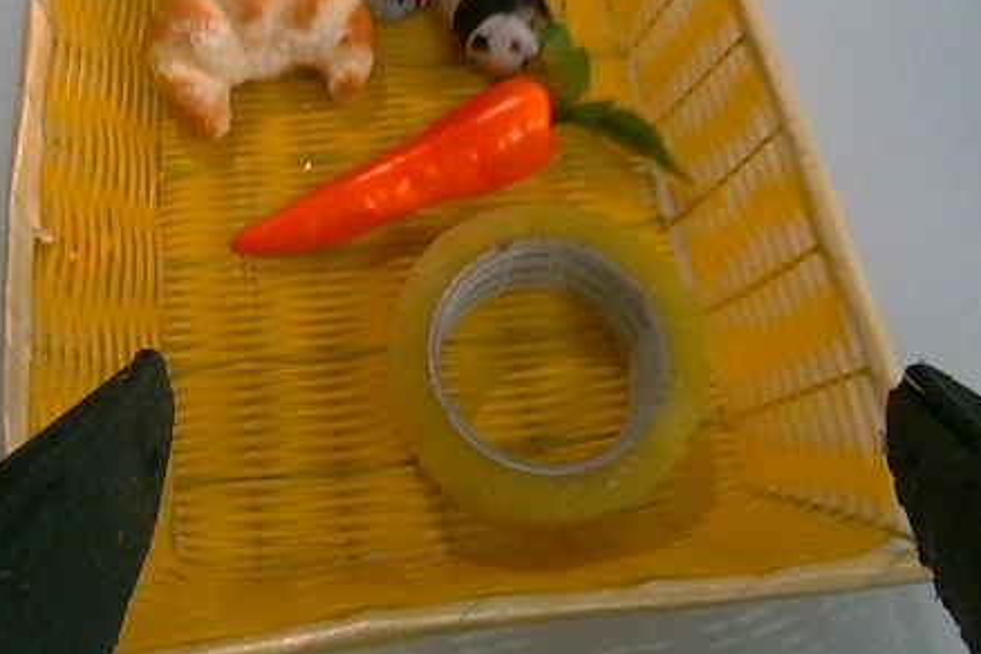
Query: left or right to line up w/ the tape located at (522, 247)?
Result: right
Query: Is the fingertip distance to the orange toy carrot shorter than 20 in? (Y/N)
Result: Y.
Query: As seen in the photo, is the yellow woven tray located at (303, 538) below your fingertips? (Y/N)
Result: Y.
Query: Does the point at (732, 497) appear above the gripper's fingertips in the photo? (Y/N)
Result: N.
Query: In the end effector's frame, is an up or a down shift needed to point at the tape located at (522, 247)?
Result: down
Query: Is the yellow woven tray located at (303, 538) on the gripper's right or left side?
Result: left
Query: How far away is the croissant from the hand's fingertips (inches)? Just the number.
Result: 11.7
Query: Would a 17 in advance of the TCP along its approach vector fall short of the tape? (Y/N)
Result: N.
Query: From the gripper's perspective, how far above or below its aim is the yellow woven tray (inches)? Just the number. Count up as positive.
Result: -7.6
